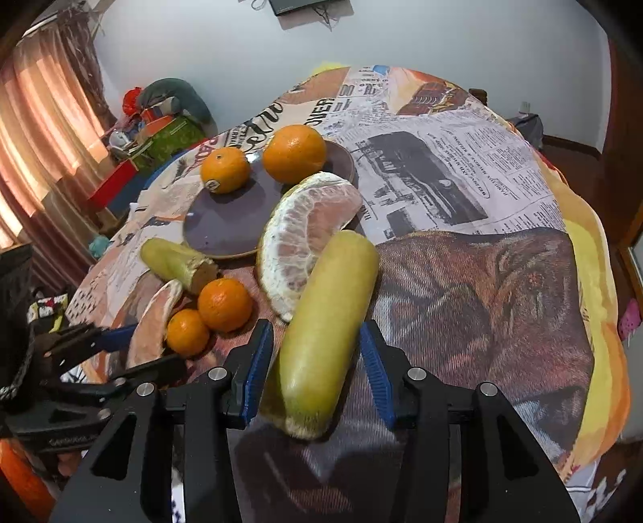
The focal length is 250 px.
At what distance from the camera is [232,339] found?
5.96 inches

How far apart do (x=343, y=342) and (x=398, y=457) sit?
0.065 metres

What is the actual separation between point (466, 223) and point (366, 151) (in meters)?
0.142

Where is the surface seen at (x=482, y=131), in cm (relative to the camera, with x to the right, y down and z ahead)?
(22.0, -17.8, 23.5)

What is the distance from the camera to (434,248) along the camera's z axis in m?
0.155

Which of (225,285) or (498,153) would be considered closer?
(225,285)

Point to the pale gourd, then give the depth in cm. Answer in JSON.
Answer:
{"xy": [330, 314], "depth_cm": 11.3}

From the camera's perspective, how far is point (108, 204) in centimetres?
80.0

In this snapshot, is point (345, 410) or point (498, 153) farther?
point (498, 153)

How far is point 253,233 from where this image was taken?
0.221m

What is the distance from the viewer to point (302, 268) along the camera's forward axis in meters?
0.156

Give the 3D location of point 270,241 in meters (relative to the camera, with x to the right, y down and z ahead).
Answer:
(-0.028, -0.016, 0.155)

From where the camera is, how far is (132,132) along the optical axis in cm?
123.3

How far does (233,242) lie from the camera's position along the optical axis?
0.221 meters

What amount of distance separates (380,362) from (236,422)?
54 mm

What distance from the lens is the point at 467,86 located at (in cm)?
96.9

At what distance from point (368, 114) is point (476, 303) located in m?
0.356

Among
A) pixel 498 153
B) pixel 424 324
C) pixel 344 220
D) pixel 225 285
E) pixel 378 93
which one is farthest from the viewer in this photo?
pixel 378 93
